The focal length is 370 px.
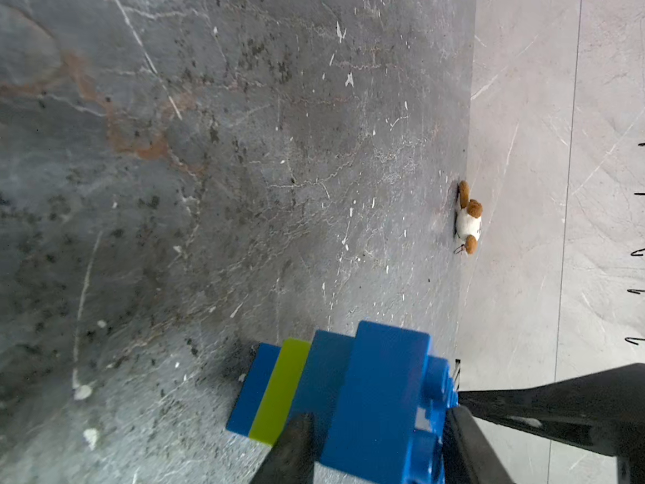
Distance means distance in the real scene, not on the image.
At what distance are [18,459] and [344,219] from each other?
160 millimetres

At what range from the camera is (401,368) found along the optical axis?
0.098 metres

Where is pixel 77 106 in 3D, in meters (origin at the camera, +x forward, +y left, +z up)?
(0.095, 0.056, 0.030)

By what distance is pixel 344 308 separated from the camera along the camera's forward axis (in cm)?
23.0

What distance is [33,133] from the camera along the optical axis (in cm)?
8.8

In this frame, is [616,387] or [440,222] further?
[440,222]

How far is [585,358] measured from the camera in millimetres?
620

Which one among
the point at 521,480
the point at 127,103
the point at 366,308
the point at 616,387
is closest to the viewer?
the point at 127,103

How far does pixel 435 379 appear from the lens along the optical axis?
0.313 ft

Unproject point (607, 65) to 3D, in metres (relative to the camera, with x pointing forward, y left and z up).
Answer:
(0.572, -0.498, 0.288)

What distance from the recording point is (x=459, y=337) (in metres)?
0.730

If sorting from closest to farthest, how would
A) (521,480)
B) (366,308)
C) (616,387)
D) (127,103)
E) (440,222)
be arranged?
1. (127,103)
2. (616,387)
3. (366,308)
4. (440,222)
5. (521,480)

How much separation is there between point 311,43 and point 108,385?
0.149 metres

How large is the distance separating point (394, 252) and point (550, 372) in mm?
546

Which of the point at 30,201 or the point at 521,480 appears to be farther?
the point at 521,480

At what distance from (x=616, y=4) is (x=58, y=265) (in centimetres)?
83.0

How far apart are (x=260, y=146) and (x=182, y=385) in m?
0.084

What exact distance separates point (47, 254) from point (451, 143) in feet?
1.628

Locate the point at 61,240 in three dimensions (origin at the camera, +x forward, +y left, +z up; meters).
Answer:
(0.095, 0.058, 0.001)

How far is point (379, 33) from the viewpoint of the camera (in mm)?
244

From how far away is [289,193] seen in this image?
170 mm

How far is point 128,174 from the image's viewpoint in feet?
0.350
